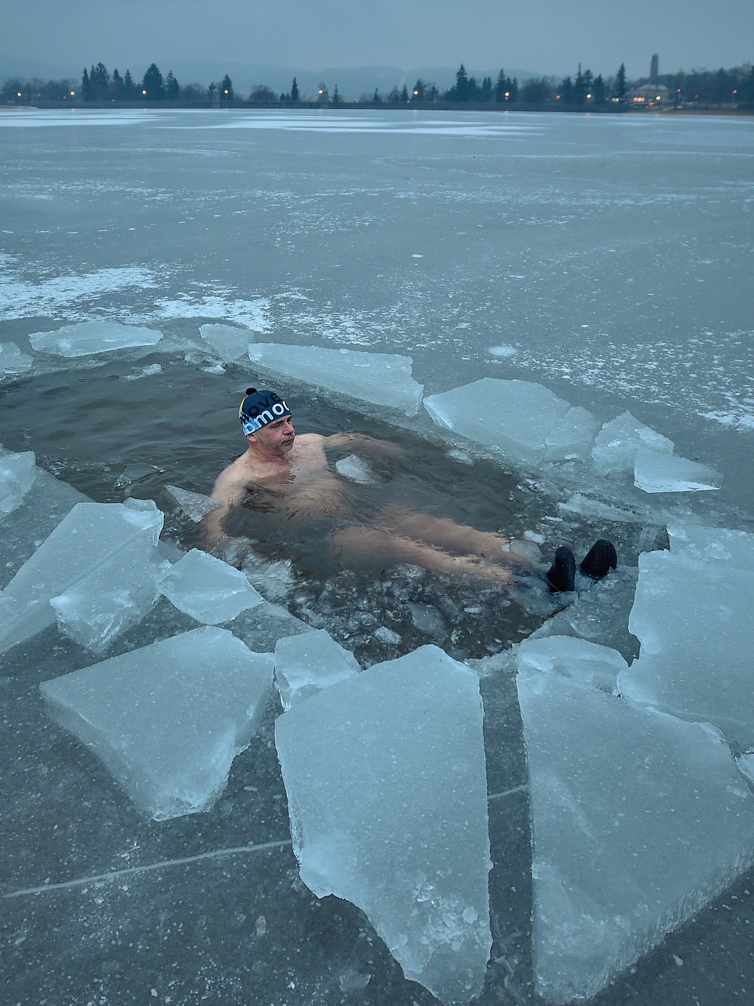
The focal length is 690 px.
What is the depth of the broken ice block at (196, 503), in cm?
287.1
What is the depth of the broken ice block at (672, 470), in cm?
253.3
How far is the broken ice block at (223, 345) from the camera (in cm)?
399.8
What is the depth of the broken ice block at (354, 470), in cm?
305.3
